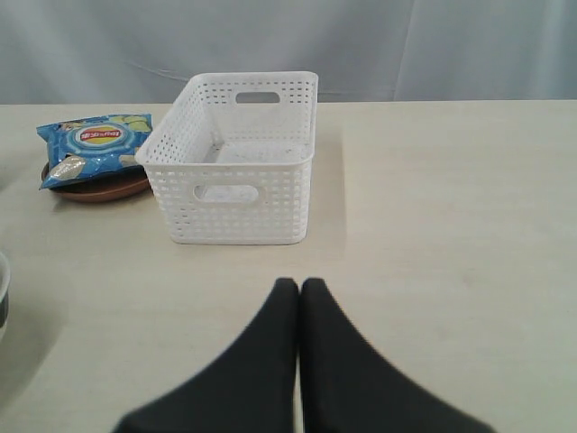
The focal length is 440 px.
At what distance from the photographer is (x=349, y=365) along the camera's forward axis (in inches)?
2.96

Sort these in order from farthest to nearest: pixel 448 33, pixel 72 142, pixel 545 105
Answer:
pixel 448 33 → pixel 545 105 → pixel 72 142

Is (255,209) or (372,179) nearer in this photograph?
(255,209)

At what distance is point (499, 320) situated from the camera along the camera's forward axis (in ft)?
1.06

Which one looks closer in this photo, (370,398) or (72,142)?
(370,398)

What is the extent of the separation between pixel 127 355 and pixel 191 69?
76.7 centimetres

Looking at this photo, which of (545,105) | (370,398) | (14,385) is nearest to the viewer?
(370,398)

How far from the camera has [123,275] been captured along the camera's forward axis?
0.38 meters

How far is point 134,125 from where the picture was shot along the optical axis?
0.53 metres

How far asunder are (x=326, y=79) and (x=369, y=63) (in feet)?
0.31

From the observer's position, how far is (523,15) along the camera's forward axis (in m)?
0.84

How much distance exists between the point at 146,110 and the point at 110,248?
314mm

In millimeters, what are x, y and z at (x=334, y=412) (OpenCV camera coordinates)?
(6, 28, 59)

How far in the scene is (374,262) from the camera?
0.38 metres

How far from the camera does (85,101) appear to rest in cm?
100.2

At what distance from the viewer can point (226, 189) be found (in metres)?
0.47

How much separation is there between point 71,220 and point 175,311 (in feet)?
0.59

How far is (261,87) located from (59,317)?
32.4cm

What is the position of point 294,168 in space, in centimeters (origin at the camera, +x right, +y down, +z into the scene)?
(0.5, -2.4, 33.7)

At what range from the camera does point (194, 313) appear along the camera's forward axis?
34.2 centimetres

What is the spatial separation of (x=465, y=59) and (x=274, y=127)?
54.2 cm

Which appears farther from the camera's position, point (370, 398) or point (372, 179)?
point (372, 179)

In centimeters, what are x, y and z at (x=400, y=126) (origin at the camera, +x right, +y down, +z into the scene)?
(15.0, -9.6, 59.2)
